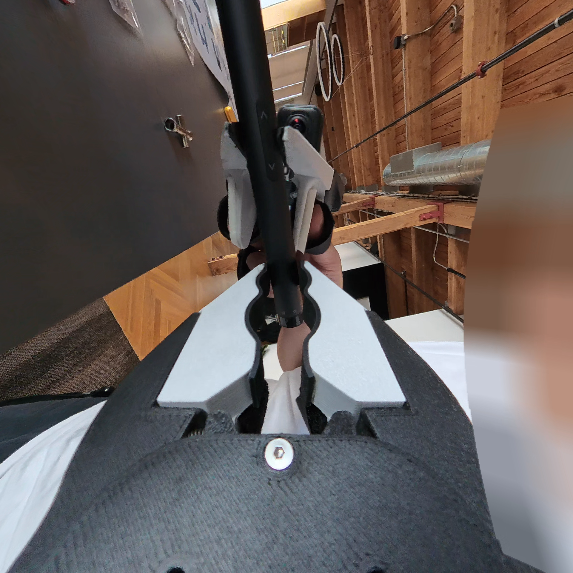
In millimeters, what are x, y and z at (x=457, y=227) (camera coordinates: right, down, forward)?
(1988, -685, 2792)

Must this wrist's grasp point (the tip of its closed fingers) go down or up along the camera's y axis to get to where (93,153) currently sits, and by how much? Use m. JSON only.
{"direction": "up", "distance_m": 0.053}

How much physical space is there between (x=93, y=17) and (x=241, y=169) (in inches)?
5.23

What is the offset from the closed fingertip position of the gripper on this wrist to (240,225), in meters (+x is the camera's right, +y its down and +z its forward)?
(-0.029, -0.025, 0.000)

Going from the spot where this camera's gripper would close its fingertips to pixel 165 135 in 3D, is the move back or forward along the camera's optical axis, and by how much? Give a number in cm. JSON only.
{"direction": "forward", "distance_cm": 5.3}

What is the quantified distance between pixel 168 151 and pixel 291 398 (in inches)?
11.20

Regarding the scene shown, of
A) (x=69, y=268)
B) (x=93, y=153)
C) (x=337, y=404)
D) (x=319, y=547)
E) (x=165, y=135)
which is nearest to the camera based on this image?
(x=319, y=547)

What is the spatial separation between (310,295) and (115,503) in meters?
0.081

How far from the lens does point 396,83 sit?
4.170 m

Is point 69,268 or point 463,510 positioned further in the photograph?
point 69,268

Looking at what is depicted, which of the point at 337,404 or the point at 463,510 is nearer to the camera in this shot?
the point at 463,510

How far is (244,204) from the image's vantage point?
152 mm

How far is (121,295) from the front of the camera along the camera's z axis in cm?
147.7

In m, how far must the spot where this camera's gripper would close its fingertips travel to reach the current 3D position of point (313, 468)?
0.117

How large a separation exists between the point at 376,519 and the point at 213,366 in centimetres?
5.2

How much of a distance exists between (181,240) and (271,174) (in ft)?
0.366

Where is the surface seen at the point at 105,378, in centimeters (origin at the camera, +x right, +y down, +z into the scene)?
(-92.8, 47.3, 123.0)

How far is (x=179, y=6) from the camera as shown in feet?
1.097

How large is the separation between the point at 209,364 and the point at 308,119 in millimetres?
236

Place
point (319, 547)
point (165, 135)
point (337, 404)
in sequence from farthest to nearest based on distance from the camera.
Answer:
point (165, 135) > point (337, 404) > point (319, 547)

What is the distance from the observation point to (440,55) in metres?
3.030

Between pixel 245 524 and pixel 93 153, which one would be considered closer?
pixel 245 524

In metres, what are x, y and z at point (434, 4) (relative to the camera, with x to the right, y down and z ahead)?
(1.815, -3.450, 2.939)

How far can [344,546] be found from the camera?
3.9 cm

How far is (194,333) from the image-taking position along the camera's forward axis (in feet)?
0.280

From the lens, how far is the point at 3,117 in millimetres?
85

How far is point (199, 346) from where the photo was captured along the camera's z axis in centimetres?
8.0
